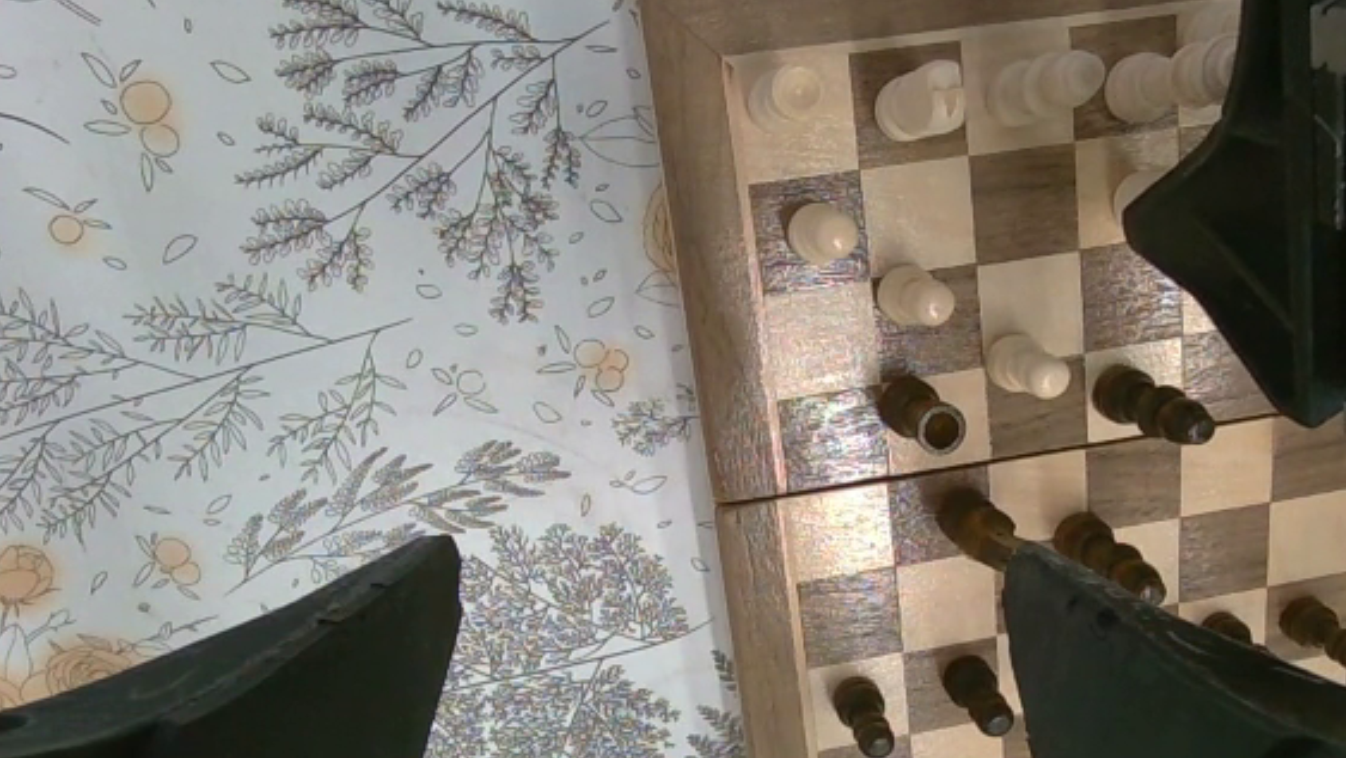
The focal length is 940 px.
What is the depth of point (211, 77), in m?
0.251
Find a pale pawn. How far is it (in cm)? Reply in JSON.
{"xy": [912, 297], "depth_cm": 24.4}
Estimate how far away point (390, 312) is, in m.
0.273
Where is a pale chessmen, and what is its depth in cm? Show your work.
Pixel: (921, 106)
Endpoints: (913, 74), (928, 134)
Apparent span = √((928 − 913)² + (134 − 74)²) = 62 px
Actual span ≈ 1.5 cm
Distance = focal length × actual span ÷ apparent span = 940 × 1.5 ÷ 62 = 22.7 cm
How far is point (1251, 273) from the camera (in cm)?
19.4
